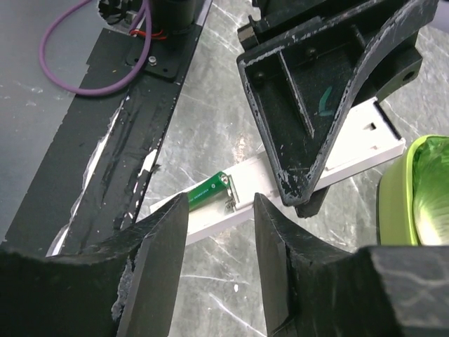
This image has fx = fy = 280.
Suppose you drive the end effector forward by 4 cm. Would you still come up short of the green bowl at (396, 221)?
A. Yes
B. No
A. Yes
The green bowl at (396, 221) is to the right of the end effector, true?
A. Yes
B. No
A. Yes
